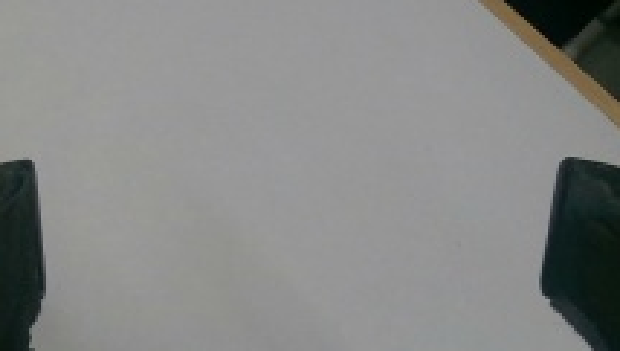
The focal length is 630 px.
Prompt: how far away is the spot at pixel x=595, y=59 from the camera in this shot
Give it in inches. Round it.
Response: 66 in

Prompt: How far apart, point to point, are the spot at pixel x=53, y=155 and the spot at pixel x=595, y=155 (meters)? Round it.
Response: 0.30 m

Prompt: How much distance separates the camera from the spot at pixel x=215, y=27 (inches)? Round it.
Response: 11 in

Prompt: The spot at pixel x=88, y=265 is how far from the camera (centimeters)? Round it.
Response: 17 cm

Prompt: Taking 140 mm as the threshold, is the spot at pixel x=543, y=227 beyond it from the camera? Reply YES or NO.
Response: YES

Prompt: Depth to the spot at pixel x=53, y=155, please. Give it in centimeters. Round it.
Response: 18 cm

